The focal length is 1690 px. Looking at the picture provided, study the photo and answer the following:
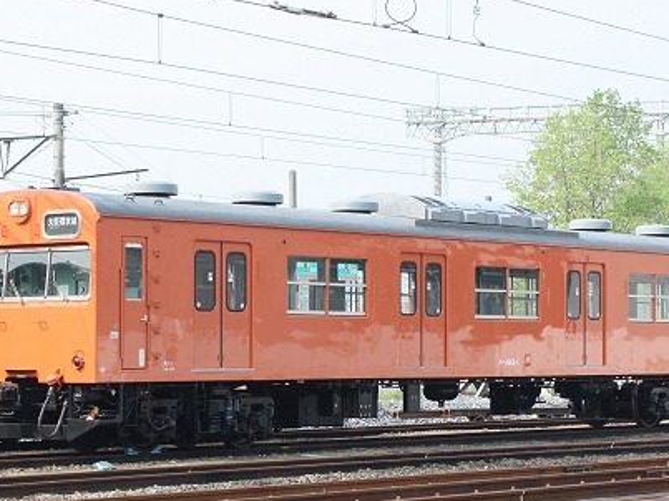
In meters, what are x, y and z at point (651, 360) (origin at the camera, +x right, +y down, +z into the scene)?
(5.22, 1.82, 27.80)

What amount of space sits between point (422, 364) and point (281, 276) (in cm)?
297

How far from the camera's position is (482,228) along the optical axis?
25.1 metres

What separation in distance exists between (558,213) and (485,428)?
3987 cm

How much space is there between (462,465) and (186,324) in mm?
3817

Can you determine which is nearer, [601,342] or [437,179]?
[601,342]

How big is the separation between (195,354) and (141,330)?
861 millimetres

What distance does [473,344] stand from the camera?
2465cm

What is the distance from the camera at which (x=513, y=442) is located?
24617 mm

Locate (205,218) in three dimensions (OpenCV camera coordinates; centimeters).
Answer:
(-162, -41, 2122)

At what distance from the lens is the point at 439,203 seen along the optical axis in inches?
976

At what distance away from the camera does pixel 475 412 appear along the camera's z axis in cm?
3116

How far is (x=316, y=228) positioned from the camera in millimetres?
22478

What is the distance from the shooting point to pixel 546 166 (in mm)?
67881

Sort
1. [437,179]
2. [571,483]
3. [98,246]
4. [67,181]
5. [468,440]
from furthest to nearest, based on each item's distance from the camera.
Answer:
[437,179]
[67,181]
[468,440]
[98,246]
[571,483]

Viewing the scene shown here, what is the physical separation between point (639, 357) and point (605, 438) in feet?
8.49

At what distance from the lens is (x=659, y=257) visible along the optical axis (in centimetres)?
2802

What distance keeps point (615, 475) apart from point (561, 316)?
827cm

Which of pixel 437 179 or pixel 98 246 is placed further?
pixel 437 179

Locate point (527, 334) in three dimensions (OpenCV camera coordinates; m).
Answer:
(2.92, 1.27, 25.59)

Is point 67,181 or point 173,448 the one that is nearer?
point 173,448

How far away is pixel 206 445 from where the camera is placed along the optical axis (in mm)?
23036

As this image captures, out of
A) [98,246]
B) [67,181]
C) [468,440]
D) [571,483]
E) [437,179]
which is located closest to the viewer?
[571,483]
